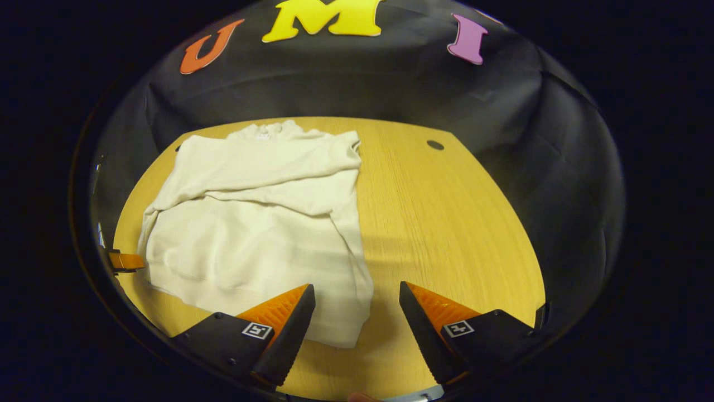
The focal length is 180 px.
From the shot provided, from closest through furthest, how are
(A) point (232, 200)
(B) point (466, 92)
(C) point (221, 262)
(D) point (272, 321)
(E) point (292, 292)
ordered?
(D) point (272, 321) < (E) point (292, 292) < (C) point (221, 262) < (A) point (232, 200) < (B) point (466, 92)

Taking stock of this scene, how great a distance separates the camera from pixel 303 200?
0.245 meters

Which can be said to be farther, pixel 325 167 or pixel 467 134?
pixel 467 134

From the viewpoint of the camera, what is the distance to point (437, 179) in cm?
35.5

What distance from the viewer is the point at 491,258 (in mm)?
226

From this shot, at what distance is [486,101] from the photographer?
445mm

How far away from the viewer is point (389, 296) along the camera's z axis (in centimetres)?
17.9

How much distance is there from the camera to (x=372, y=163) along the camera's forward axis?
359 mm

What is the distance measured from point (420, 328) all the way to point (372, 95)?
2.129ft

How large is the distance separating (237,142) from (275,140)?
0.105 metres

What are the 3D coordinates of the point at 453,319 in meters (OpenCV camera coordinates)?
(0.056, 0.076, 0.073)

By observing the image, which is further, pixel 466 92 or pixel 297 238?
pixel 466 92

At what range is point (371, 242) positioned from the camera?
229 millimetres

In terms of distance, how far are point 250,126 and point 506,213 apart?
725mm

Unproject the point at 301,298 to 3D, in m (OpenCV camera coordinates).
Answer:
(-0.043, 0.080, 0.114)

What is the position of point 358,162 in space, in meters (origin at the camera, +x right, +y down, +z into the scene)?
(0.000, -0.088, 0.309)

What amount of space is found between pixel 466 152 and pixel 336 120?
449mm

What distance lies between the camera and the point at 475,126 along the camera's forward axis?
21.71 inches

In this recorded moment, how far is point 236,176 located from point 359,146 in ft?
0.932

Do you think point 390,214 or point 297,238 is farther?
point 390,214

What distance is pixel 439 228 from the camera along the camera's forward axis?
0.260 metres

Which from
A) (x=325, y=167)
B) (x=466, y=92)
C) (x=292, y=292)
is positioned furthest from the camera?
(x=466, y=92)

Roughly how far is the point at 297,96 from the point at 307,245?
0.559 meters
